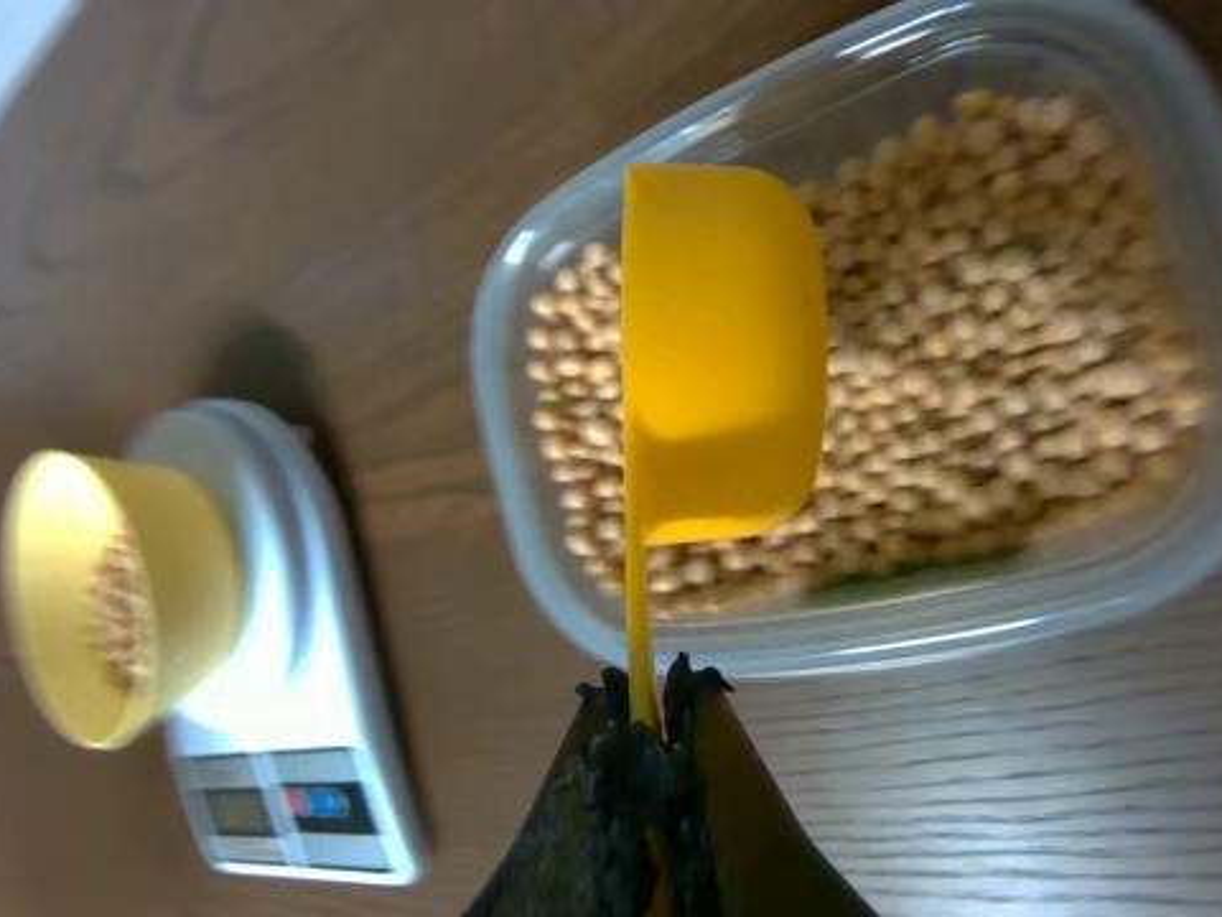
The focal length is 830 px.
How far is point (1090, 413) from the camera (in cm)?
16.2
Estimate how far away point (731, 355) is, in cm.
11.2
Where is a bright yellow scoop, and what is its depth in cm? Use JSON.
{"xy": [724, 357], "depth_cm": 11.1}
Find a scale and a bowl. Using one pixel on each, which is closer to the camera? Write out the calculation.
Scale: at (283, 747), depth ≈ 35.8 cm
Bowl: at (131, 500), depth ≈ 30.4 cm
Depths: 30.4 < 35.8
Answer: bowl
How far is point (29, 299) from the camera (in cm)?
51.8
